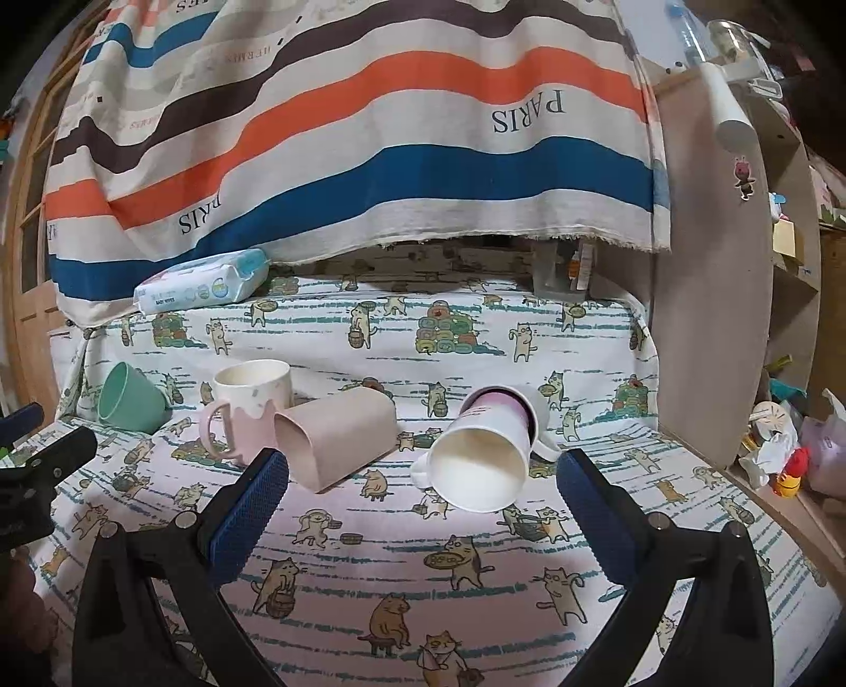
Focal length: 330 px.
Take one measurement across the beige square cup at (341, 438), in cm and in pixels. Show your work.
Physical span ≈ 7.4 cm
Endpoints: (321, 398), (358, 470)
Apparent span = √((358 - 321)² + (470 - 398)²) = 81 px
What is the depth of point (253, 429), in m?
0.267
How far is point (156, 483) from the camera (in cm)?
22.6
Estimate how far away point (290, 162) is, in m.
0.352
